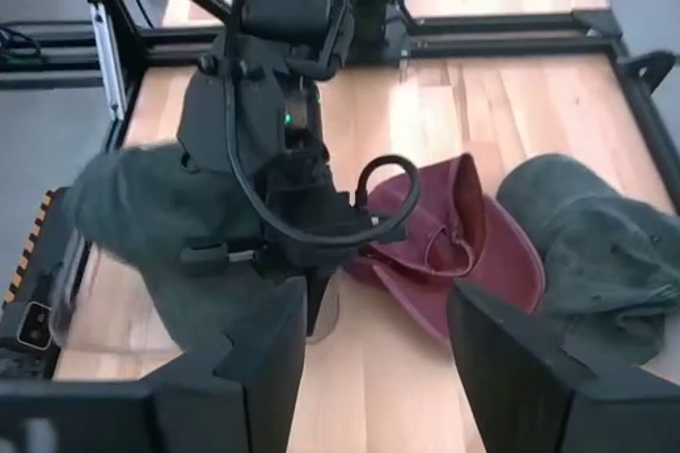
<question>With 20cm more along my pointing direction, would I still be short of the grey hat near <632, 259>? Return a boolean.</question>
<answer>True</answer>
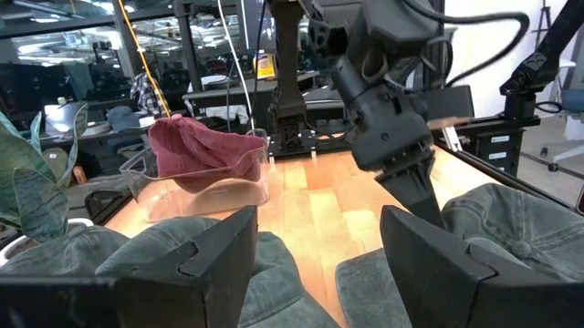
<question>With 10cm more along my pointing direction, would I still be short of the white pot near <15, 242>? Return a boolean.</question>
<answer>True</answer>
